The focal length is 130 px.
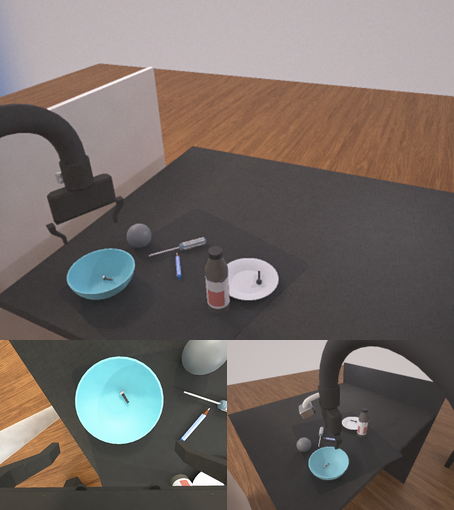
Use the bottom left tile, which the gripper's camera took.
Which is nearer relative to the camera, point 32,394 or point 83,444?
point 83,444

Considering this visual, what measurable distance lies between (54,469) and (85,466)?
1.197 feet

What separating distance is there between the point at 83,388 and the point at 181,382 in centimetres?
19.8

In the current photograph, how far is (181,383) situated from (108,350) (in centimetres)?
16.1

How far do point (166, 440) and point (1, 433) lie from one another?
0.515m

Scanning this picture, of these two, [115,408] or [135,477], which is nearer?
[115,408]

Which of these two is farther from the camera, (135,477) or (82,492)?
(135,477)

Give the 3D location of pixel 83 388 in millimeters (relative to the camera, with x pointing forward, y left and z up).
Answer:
(229, 55, 67)

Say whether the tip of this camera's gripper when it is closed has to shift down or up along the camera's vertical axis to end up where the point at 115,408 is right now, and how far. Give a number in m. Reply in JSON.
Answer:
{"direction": "up", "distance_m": 0.058}

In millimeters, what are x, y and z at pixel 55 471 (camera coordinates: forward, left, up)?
(1433, 664, -530)

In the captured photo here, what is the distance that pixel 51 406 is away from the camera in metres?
0.765

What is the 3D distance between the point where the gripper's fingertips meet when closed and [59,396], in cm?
21.4

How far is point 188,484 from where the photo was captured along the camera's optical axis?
1.034 ft

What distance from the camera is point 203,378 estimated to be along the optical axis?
10.06 inches

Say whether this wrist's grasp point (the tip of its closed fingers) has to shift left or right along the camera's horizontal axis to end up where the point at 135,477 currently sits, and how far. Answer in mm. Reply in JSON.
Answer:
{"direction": "right", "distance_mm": 57}

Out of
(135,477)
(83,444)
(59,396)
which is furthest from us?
(135,477)

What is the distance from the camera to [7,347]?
979mm

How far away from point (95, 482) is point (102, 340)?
151.2cm

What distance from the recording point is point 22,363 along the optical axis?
101.9 cm

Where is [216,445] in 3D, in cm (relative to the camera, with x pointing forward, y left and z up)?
(31.2, -25.5, -5.0)

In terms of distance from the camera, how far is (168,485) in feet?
1.196

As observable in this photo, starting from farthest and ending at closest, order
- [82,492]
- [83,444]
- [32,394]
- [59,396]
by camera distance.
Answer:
1. [32,394]
2. [83,444]
3. [59,396]
4. [82,492]

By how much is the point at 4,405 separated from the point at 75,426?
4.124ft

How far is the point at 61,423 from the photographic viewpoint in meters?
1.211

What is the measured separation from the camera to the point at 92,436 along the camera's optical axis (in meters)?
0.309

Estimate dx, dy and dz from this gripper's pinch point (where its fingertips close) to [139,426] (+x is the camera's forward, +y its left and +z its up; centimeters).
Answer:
(14.7, -5.1, 1.9)

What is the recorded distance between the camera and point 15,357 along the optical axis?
100.3 cm
